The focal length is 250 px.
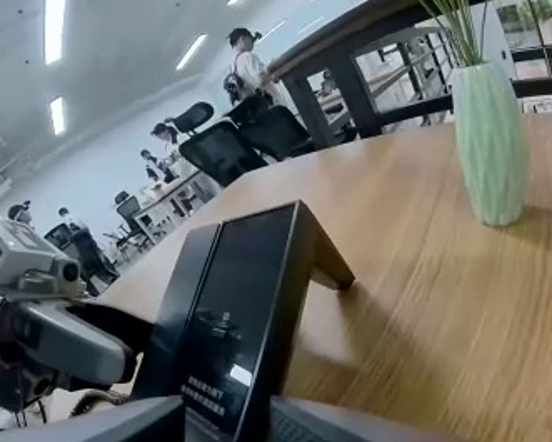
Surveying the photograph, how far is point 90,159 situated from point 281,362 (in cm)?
543.4

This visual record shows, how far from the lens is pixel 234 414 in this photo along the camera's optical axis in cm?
9.6

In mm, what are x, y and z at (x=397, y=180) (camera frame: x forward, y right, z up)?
(344, 165, 57)

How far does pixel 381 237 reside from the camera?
10.04 inches

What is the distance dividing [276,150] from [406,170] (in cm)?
141.1

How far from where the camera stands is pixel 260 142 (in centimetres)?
167.8

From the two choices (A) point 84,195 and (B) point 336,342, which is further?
(A) point 84,195

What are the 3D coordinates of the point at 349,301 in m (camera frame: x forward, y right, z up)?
(0.201, 0.062, -0.064)

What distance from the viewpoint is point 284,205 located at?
156 mm

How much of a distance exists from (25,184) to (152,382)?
17.993 ft

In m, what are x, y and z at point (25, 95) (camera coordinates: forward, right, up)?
(2.562, -3.542, 2.130)

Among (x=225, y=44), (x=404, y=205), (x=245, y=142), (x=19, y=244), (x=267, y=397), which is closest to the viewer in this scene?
(x=267, y=397)

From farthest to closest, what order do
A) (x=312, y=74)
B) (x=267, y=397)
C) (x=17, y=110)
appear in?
(x=17, y=110)
(x=312, y=74)
(x=267, y=397)

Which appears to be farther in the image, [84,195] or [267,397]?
[84,195]

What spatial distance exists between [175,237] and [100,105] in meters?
5.241

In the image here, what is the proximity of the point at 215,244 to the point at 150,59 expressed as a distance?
562.5 centimetres

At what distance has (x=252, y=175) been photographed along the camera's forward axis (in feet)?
2.736

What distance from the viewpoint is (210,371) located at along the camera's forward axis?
0.118 metres

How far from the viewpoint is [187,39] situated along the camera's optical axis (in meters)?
4.396

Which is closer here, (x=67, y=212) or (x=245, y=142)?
(x=245, y=142)

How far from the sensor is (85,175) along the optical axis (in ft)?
13.008

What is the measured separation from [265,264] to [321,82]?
519.2cm

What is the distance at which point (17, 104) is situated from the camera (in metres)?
2.520
